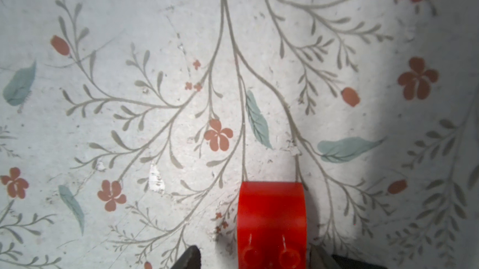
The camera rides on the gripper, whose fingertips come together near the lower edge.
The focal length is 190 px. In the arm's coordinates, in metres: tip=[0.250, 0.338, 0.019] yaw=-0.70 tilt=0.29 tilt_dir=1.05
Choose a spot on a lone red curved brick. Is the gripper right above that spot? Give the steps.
Lone red curved brick: pixel (270, 215)
Where the gripper would land: (258, 257)
Error right in the picture ≈ 0.006 m
Error up in the picture ≈ 0.025 m
Picture right, in the arm's axes = (cos(yaw), sin(yaw)) = (cos(-0.70), sin(-0.70)) = (0.765, -0.644)
Picture up, in the arm's axes = (-sin(yaw), cos(yaw)) = (0.644, 0.765)
Move = error right × picture right + error up × picture up = 0.006 × (0.765, -0.644) + 0.025 × (0.644, 0.765) = (0.021, 0.015) m
Goal = tip + move = (0.250, 0.338) + (0.021, 0.015) = (0.271, 0.353) m
Length of the move = √(0.021² + 0.015²) = 0.026 m
Lined up (within 0.02 m)? 0.026 ≥ 0.02, so no
